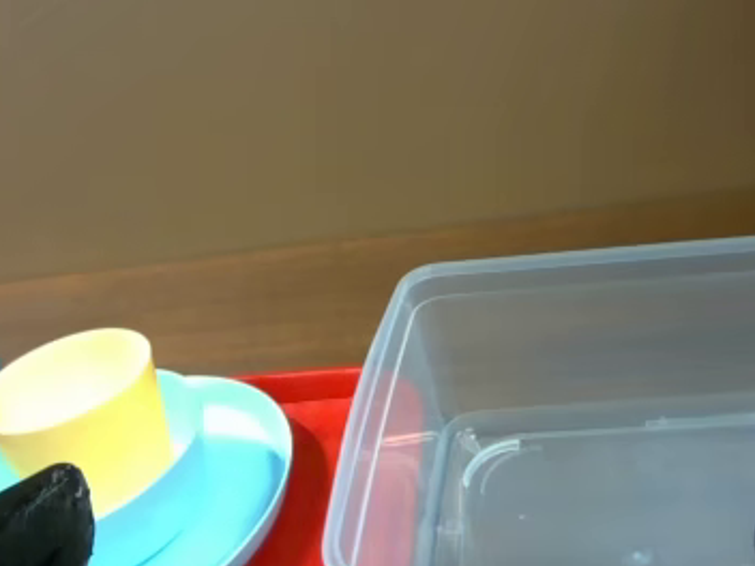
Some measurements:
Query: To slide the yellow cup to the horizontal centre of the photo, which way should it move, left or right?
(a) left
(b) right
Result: (b) right
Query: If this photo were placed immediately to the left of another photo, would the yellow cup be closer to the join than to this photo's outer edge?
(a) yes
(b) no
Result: (b) no
